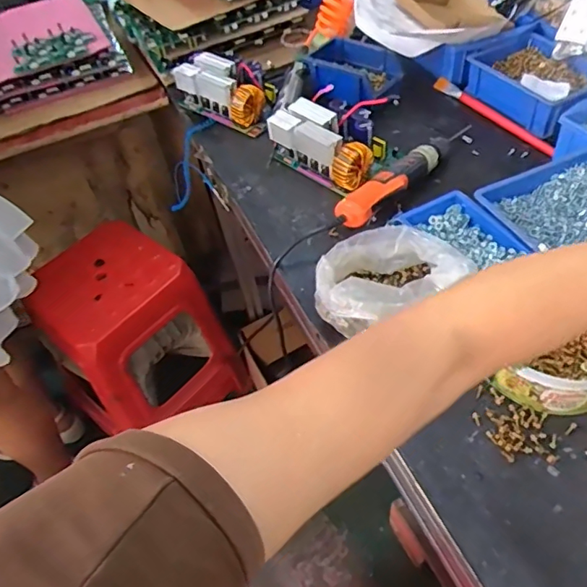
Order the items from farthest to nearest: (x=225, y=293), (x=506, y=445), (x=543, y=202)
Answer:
1. (x=225, y=293)
2. (x=543, y=202)
3. (x=506, y=445)

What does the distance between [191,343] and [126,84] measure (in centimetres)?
58.6

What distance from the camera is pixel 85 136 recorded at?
1.073 metres

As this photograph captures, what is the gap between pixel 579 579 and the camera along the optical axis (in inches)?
16.32

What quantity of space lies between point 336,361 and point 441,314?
72 mm

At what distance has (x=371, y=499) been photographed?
117.3 centimetres

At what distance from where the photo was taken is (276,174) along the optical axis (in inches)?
32.50

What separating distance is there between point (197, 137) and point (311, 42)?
1.053 feet

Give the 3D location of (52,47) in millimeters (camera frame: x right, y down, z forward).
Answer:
(-496, -506, 1042)

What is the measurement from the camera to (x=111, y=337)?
100.0 cm

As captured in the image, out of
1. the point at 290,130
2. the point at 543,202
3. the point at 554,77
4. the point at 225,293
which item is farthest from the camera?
the point at 225,293

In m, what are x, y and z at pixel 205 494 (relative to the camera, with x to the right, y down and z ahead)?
(-0.037, 0.085, 0.216)

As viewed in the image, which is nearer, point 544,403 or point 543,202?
point 544,403

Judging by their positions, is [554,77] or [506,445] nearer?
[506,445]

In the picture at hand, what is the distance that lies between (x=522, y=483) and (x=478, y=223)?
31.9 centimetres

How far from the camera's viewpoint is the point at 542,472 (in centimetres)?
47.1

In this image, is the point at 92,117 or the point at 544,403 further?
the point at 92,117

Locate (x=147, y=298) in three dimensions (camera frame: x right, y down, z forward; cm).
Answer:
(-29.9, 1.1, 103.7)

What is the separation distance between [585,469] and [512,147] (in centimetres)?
51.2

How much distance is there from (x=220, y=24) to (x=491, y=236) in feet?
2.322

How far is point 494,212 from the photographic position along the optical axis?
0.643 metres

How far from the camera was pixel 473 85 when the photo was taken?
2.877 ft

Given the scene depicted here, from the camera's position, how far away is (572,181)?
66.2 centimetres
